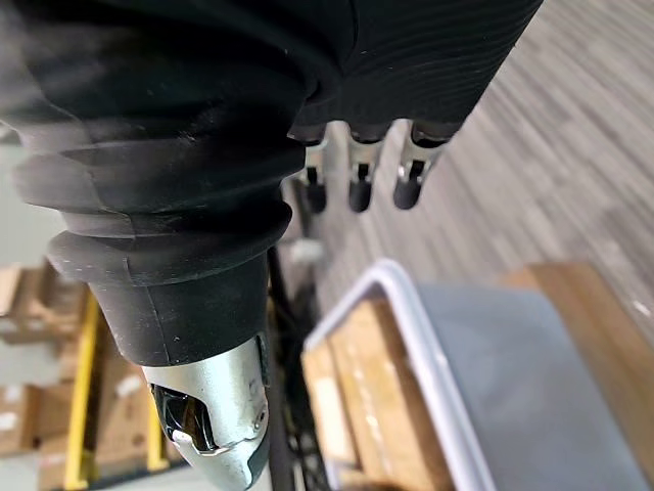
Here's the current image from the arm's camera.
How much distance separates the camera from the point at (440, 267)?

Roughly 35.7 in

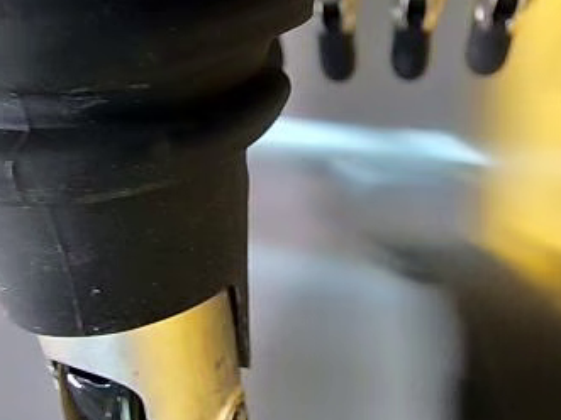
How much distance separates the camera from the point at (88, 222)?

Roughly 2.6 in

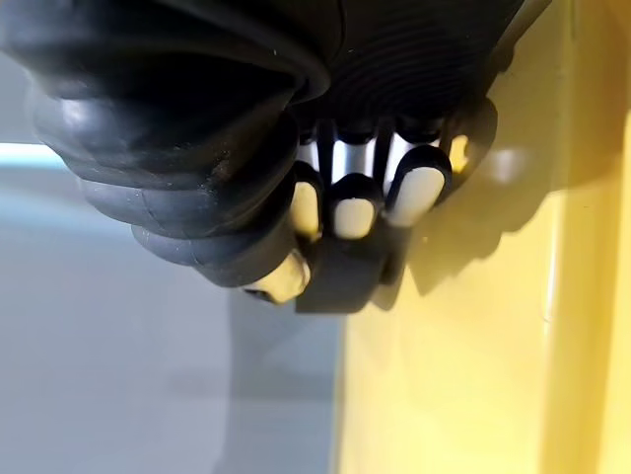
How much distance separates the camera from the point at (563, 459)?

Roughly 3.6 in

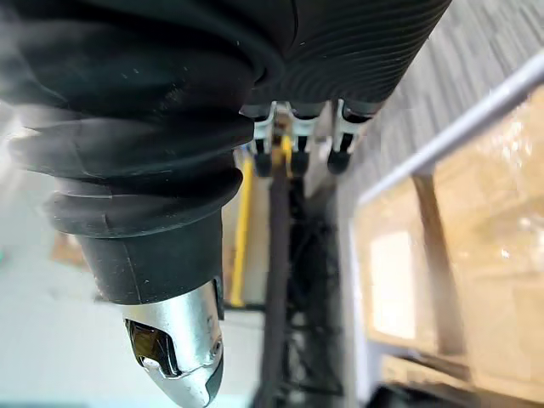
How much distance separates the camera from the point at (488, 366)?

Roughly 6.9 in

